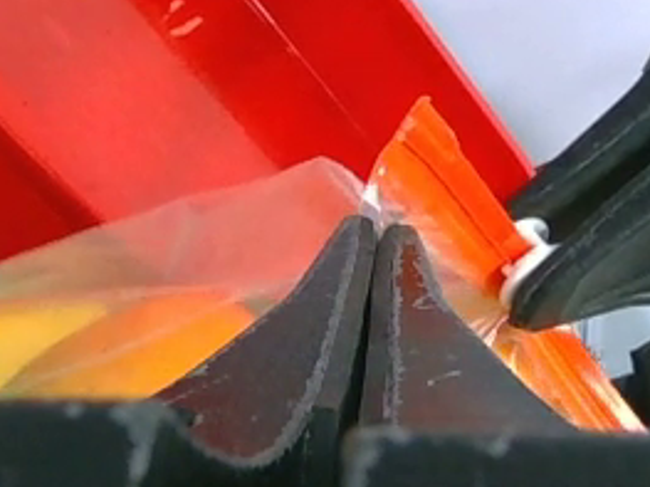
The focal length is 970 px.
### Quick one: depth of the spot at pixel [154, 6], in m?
0.494 m.

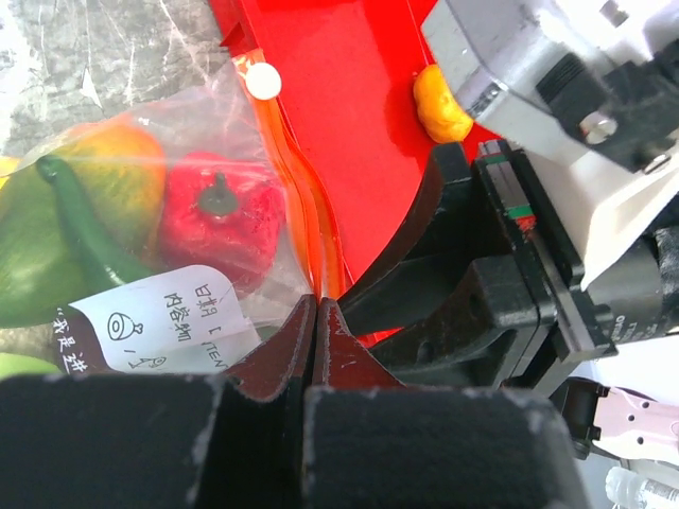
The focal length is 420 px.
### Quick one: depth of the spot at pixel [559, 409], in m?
0.481 m.

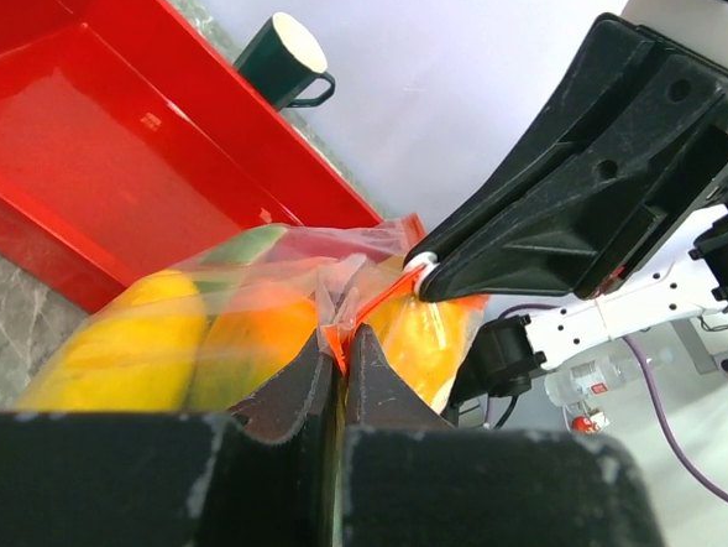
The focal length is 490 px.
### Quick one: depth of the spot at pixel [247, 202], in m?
0.535 m.

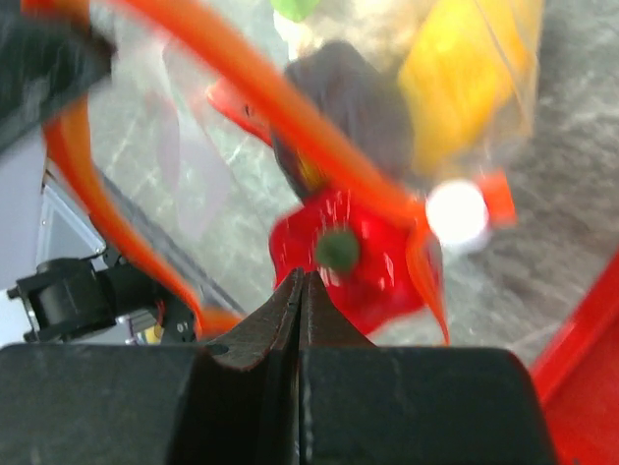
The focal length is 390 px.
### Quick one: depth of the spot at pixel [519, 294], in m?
0.273 m.

